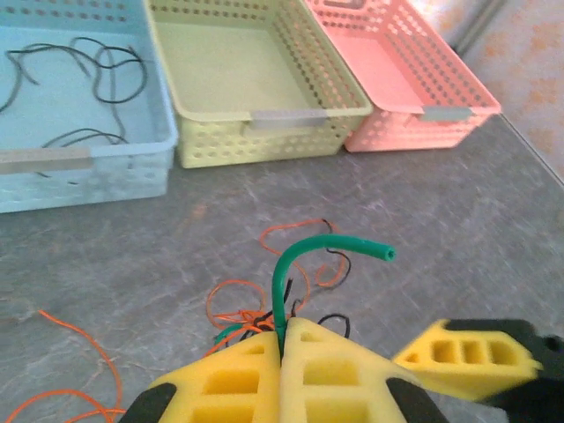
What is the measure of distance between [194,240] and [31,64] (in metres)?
0.28

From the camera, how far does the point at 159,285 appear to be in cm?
29.3

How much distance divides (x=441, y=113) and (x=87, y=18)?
1.460 ft

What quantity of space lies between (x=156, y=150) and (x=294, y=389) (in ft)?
0.78

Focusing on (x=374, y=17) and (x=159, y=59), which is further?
(x=374, y=17)

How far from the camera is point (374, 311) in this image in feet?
1.09

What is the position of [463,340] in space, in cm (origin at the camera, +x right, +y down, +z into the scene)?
(8.8, 6.1, 16.3)

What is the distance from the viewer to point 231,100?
1.430 ft

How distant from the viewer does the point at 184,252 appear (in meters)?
0.32

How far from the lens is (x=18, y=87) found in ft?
1.19

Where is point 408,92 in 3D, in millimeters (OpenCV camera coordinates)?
(213, -196, 561)

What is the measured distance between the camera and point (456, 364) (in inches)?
6.16

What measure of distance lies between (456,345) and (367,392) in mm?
128

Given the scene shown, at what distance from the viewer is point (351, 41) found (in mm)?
599

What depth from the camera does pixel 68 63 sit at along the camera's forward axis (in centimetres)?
39.9

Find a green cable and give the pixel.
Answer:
(286, 264)

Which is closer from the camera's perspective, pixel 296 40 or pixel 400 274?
pixel 400 274

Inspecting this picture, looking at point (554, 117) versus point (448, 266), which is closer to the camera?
point (448, 266)
